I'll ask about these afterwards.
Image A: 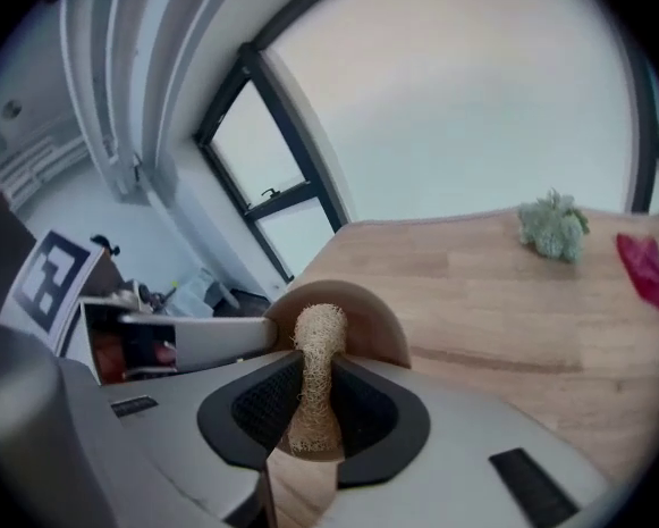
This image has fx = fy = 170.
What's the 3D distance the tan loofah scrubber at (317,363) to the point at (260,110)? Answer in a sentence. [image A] In the real scene, the tan loofah scrubber at (317,363) and the point at (260,110) are separated by 117.4 centimetres, point to point.
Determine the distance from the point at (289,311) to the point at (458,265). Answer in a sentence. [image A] The actual distance between the point at (289,311) and the point at (458,265) is close to 31.3 centimetres.
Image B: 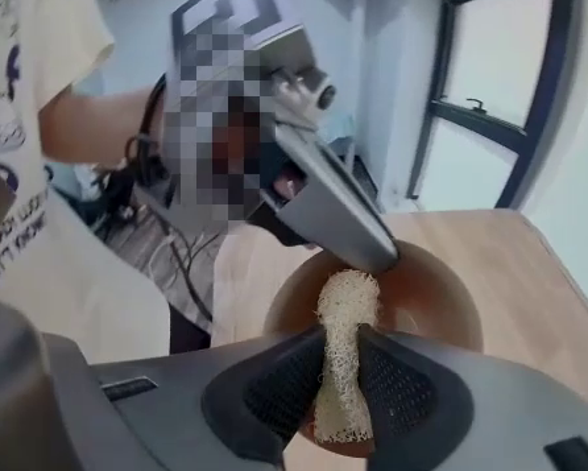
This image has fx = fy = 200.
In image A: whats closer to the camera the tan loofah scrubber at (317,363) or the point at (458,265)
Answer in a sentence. The tan loofah scrubber at (317,363) and the point at (458,265) differ in depth, and the closer of them is the tan loofah scrubber at (317,363).
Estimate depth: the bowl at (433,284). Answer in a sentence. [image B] Measured from the camera, the bowl at (433,284) is 10.6 centimetres away.
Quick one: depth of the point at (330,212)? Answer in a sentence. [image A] The point at (330,212) appears at a camera distance of 92.6 centimetres.
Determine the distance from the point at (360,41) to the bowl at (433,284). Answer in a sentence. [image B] A straight line from the point at (360,41) to the bowl at (433,284) would be 204.6 centimetres long.
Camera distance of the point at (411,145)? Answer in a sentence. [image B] From where the picture was taken, the point at (411,145) is about 121.8 centimetres away.
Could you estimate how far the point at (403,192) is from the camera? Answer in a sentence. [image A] The point at (403,192) lies at roughly 75.9 centimetres from the camera.
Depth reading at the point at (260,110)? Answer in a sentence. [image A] Relative to the camera, the point at (260,110) sits at a depth of 72.2 centimetres.
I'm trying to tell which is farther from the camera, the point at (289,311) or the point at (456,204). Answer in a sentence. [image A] Checking the point at (289,311) against the point at (456,204), the farther from the camera turns out to be the point at (456,204).
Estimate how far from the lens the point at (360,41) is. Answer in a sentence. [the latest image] The depth at the point at (360,41) is 119.5 centimetres.
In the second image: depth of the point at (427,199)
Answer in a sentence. The distance between the lens and the point at (427,199) is 130.1 centimetres.
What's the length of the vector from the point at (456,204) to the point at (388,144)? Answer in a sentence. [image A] The distance of the point at (456,204) from the point at (388,144) is about 40.6 centimetres.
